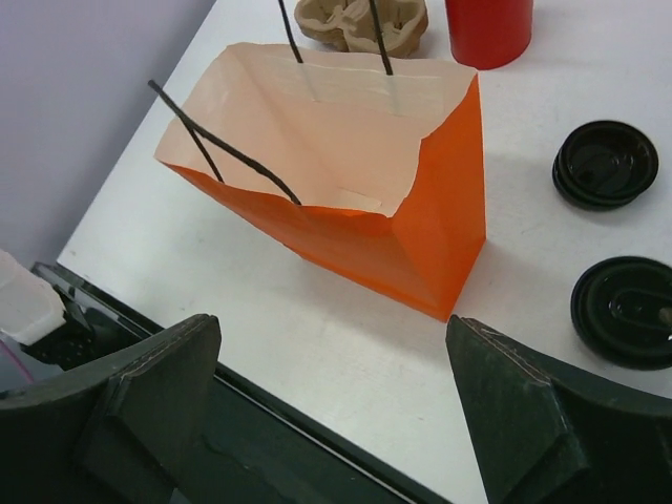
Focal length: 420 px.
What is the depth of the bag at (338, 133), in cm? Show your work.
Physical size ≈ 28.3 cm
Opposite edges: (216, 60), (484, 221)
Apparent size = sqrt((484 - 216)^2 + (221 - 60)^2) = 313 px
Distance = focal length * physical size / apparent size = 420 * 28.3 / 313 = 38.0 cm
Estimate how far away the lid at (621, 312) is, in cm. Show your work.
Physical size ≈ 8.4 cm
Opposite edges: (621, 257), (621, 364)
Apparent size = 364 - 257 = 107 px
Distance = focal length * physical size / apparent size = 420 * 8.4 / 107 = 33.0 cm
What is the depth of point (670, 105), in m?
0.45
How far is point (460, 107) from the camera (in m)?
0.24
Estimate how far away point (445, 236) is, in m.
0.33
